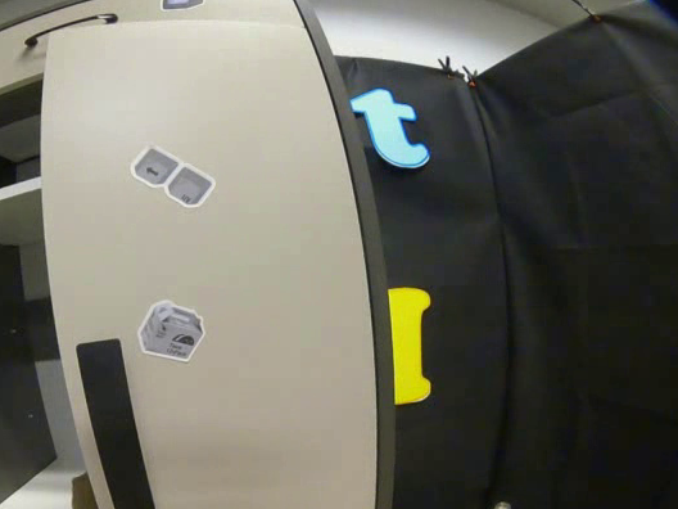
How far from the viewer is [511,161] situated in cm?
112.6

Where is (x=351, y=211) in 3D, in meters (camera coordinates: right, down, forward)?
(0.012, -0.043, 0.362)

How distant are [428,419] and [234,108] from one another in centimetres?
99.5

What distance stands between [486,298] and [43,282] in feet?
3.50

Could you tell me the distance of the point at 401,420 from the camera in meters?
1.00

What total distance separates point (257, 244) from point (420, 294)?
79.9cm

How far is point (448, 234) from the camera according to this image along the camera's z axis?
111.2 centimetres

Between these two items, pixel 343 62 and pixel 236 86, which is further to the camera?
pixel 343 62

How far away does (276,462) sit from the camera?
300 mm

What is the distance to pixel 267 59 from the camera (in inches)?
14.34

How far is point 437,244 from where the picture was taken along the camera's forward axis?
1.10 m

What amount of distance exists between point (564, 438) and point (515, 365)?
0.28 meters

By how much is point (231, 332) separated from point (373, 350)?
12.4cm

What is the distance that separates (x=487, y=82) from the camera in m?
1.18

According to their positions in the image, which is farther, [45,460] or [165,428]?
[45,460]

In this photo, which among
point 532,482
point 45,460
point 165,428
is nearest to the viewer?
point 165,428

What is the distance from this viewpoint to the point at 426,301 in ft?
3.50

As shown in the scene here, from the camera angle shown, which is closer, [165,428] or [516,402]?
[165,428]

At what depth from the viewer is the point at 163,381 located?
27.7 centimetres

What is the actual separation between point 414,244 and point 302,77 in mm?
757

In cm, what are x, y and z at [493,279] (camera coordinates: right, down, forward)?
(44.6, 5.7, 113.0)

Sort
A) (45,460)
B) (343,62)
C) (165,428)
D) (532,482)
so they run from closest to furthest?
(165,428), (45,460), (532,482), (343,62)

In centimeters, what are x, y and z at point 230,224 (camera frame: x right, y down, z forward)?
(-8.4, -2.8, 31.9)
